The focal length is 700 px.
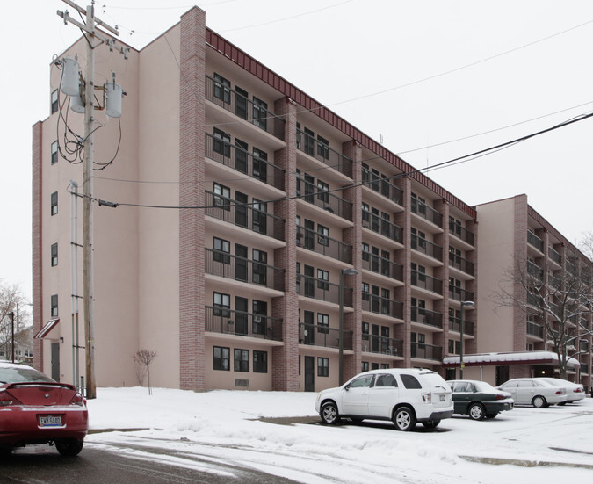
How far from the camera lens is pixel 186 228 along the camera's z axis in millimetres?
29863

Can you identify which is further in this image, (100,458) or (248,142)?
(248,142)

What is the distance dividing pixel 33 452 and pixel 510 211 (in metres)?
54.6

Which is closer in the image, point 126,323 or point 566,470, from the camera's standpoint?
point 566,470

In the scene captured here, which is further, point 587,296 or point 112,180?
point 587,296

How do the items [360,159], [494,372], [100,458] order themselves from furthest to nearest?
[494,372]
[360,159]
[100,458]

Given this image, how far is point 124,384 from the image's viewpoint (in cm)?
3120

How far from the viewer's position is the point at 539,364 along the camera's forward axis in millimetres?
52786

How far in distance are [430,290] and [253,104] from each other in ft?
83.5

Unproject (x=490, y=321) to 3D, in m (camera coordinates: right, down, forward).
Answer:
(16.45, 6.66, 59.53)

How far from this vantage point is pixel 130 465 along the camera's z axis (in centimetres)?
983

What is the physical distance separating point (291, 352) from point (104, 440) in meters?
22.1

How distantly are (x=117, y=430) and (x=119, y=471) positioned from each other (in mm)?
6468

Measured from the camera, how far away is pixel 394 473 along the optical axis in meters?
9.91

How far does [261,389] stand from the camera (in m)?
34.4

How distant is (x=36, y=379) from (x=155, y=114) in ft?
76.4

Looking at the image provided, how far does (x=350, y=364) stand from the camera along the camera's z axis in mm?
42002

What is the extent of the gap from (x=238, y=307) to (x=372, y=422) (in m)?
13.8

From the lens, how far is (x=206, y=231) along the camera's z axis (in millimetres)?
31969

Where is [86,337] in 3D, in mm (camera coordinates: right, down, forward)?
(-6451, 2922, 21998)

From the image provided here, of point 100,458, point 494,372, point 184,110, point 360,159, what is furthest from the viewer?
point 494,372

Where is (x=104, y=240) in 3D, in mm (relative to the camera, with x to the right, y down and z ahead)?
(-8393, -102, 31060)

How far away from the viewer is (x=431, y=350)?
181 ft
